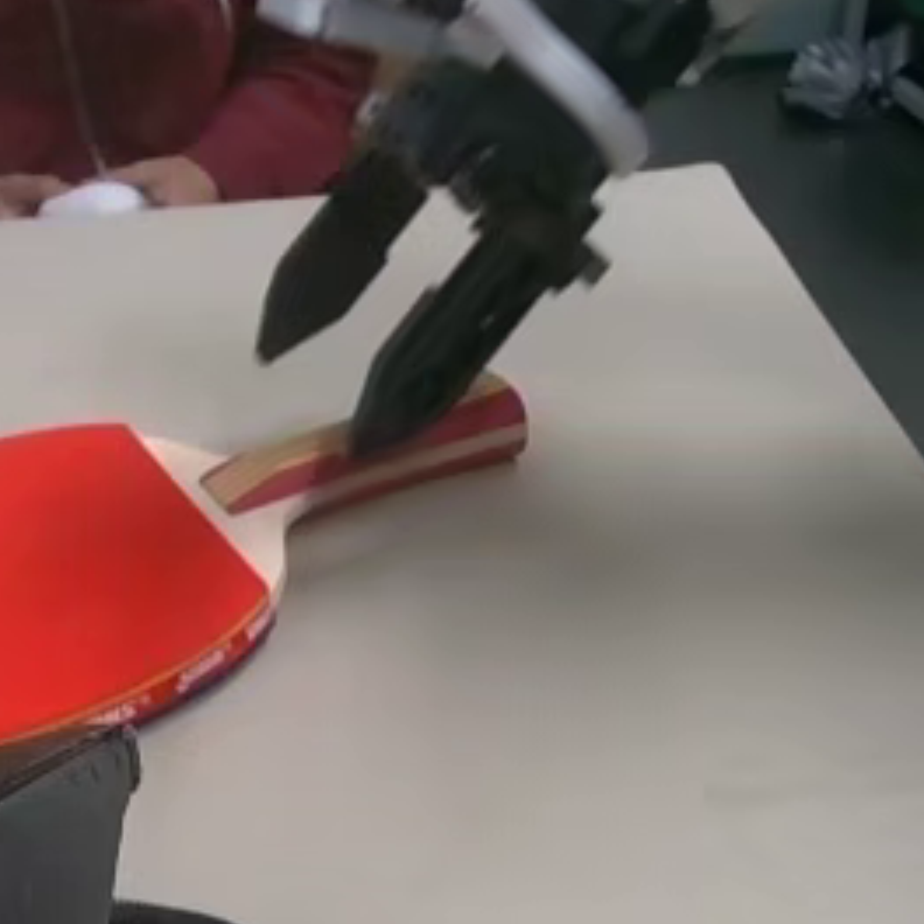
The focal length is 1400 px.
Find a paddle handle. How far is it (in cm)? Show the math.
Position in the image: (306, 470)
Opposite edges: (223, 506), (522, 409)
Size in pixels = √((522 - 223)² + (506 - 409)²) = 314 px
Actual size ≈ 9.8 cm
Distance = focal length × actual size / size in pixels = 1400 × 9.8 / 314 = 43.7 cm
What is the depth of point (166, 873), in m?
0.302
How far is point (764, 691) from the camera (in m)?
0.343
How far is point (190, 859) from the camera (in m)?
0.306
